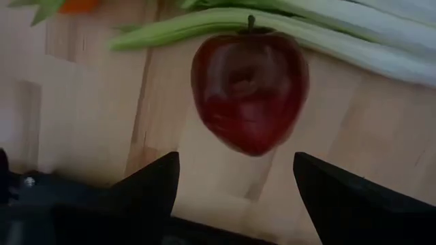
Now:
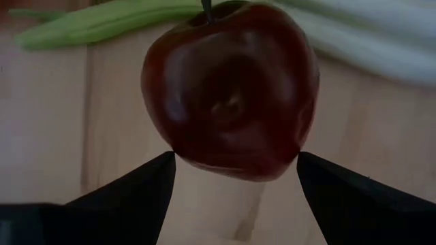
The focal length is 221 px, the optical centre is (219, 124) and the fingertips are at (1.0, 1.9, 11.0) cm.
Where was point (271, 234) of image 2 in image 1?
[276, 198]
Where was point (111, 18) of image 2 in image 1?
[172, 30]
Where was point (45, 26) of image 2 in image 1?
[126, 35]
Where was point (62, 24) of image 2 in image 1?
[138, 33]
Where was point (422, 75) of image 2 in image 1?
[413, 76]
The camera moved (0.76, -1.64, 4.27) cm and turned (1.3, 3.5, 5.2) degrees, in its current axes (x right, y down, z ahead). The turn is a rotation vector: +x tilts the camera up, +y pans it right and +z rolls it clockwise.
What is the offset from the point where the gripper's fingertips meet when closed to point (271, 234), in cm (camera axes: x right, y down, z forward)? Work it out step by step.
Match in image 1: (276, 198)
Lens distortion: small
With the camera's turn undone = (276, 198) rotated by (-1.3, -3.5, -5.2) degrees = (269, 198)
Parallax in y = 198 − 234 = -36 px
Pixels from centre = 198 − 124 = 74 px
Depth = (focal length × move down − pixels from centre × move ahead) ÷ parallax = (221 × (-1.64) − 74 × 4.27) ÷ (-36) = (-362.44 − 315.98) ÷ (-36) = -678.42 ÷ (-36) = 18.8 cm
Right of the camera = (x − centre x) × depth ÷ focal length = (271 − 219) × 18.8 ÷ 221 = 4.4 cm
Down from the camera = (y − centre y) × depth ÷ focal length = (234 − 124) × 18.8 ÷ 221 = 9.4 cm
Offset = (right, down, depth) − fingertips = (4.4, 9.4, 18.8) − (1.0, 1.9, 11.0) = (3.4, 7.5, 7.8) cm
If I closed now, would that point be between the fingertips? no
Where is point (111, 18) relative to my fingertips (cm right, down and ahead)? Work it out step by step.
Match in image 1: (172, 30)
Lens distortion: small
With the camera's turn undone = (172, 30) rotated by (-1.3, -3.5, -5.2) degrees = (150, 40)
Parallax in x = 150 − 111 = 39 px
Pixels from centre = 150 − 219 = -69 px
Depth = (focal length × move right − pixels from centre × move ahead) ÷ parallax = (221 × 0.76 − (-69) × 4.27) ÷ 39 = (167.96 − (-294.63)) ÷ 39 = 462.59 ÷ 39 = 11.9 cm
Right of the camera = (x − centre x) × depth ÷ focal length = (111 − 219) × 11.9 ÷ 221 = -5.8 cm
Down from the camera = (y − centre y) × depth ÷ focal length = (18 − 124) × 11.9 ÷ 221 = -5.7 cm
Offset = (right, down, depth) − fingertips = (-5.8, -5.7, 11.9) − (1.0, 1.9, 11.0) = (-6.8, -7.6, 0.9) cm
If I closed now, would that point be between the fingertips? no
